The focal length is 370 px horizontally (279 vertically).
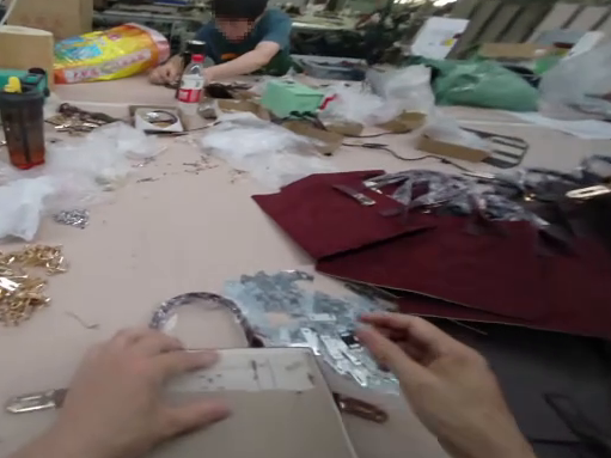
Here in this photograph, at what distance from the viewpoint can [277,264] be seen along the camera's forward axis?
599 mm

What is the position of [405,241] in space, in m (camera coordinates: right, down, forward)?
(0.132, 0.021, 0.670)

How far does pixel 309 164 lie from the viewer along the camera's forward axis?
0.93m

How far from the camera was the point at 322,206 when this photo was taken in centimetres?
73.7

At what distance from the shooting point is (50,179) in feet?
1.69

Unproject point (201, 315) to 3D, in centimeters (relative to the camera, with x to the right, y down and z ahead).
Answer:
(-11.8, 13.7, 45.3)

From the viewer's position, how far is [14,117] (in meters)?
0.50

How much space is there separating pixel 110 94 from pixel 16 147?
71.5cm

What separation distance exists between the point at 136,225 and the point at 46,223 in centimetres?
14.4

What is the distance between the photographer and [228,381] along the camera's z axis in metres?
0.38

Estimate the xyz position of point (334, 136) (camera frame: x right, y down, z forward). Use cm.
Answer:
(7.6, -33.6, 110.7)

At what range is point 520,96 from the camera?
1.98 metres

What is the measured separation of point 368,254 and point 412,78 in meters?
1.24

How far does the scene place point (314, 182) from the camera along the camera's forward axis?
31.47 inches

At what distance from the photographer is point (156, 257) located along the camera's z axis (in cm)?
51.3

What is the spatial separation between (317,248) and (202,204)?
0.21m
